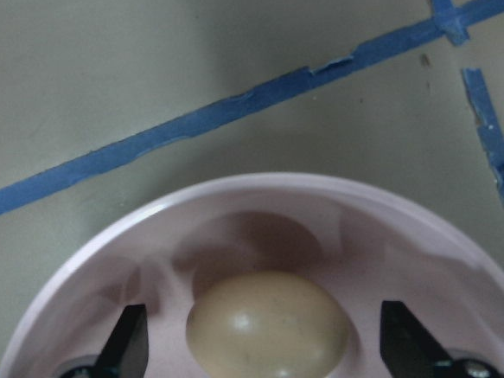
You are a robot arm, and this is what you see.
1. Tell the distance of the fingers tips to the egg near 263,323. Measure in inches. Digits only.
0.8
